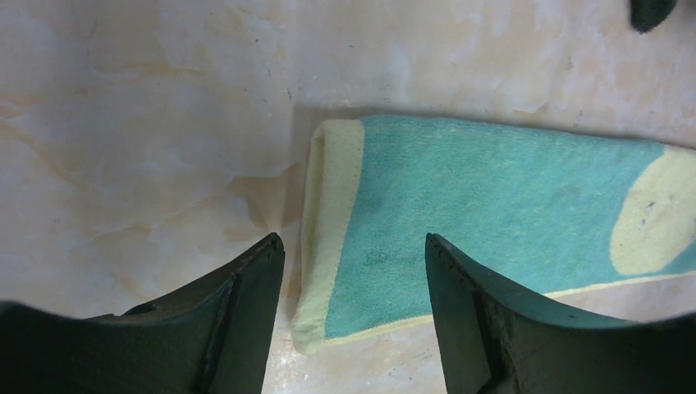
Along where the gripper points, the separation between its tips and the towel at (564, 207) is six centimetres.
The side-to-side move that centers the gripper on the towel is fourteen centimetres to the right.
